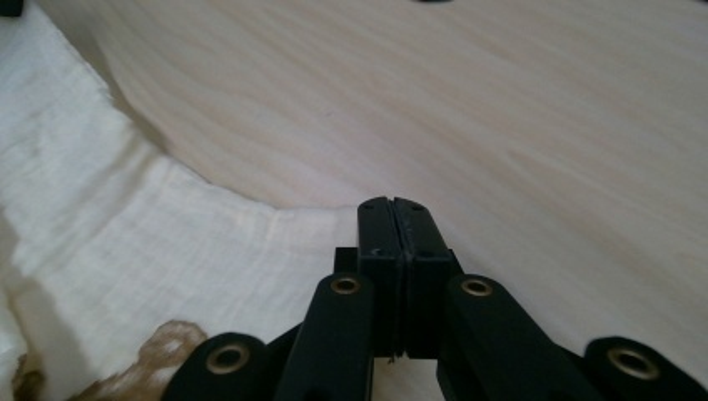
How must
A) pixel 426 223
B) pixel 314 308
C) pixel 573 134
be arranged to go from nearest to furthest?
pixel 314 308, pixel 426 223, pixel 573 134

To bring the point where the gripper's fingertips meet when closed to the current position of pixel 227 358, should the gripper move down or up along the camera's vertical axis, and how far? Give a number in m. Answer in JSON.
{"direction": "down", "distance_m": 0.017}

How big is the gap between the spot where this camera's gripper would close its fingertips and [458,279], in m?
0.042

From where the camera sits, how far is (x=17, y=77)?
21.3 centimetres

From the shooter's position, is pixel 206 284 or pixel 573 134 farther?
pixel 573 134

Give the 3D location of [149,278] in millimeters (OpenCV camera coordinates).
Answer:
(-81, 31, 144)

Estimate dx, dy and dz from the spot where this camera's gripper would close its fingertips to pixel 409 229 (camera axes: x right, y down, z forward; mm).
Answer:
(5, -2, -26)

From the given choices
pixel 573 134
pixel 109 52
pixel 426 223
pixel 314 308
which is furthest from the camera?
pixel 109 52

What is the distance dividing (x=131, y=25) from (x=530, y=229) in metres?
0.263

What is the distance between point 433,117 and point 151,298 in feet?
0.477

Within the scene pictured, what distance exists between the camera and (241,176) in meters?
0.166

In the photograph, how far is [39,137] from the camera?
18.7 cm

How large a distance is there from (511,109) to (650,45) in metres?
0.089

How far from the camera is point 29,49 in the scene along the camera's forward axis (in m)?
0.226

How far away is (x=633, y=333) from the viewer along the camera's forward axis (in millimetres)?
122

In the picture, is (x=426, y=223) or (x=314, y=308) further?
(x=426, y=223)

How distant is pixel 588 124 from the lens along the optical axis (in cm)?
16.7

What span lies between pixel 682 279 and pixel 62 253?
243 millimetres

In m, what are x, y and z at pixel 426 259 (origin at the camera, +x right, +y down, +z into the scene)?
(0.015, 0.012, 0.074)

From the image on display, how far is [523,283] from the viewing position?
133 millimetres

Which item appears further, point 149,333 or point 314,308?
point 149,333

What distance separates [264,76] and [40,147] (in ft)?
0.391

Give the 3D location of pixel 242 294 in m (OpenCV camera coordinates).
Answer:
(-0.042, 0.036, 0.138)

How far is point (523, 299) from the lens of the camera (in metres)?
0.130

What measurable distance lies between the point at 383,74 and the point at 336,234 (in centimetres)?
9.6

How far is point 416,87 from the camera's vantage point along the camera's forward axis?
18.7 centimetres

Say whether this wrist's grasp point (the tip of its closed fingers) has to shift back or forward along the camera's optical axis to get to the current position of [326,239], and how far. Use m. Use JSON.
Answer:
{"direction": "forward", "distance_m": 0.035}
